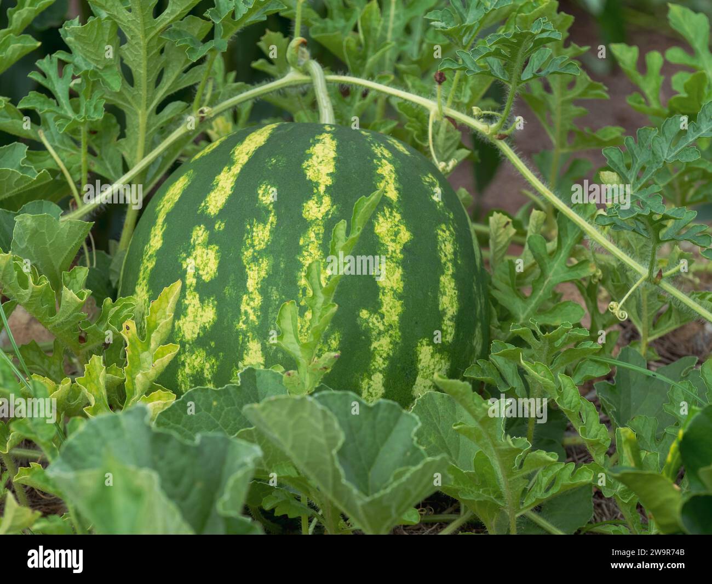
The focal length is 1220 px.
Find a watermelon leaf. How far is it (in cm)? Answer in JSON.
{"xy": [351, 453], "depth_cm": 72.6}
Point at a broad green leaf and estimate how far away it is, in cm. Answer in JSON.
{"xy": [154, 478], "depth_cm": 62.5}
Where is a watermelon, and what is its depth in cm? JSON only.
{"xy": [288, 228], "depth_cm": 91.2}
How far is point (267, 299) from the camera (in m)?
0.897
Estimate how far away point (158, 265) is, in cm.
95.3
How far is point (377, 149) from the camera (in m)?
0.979
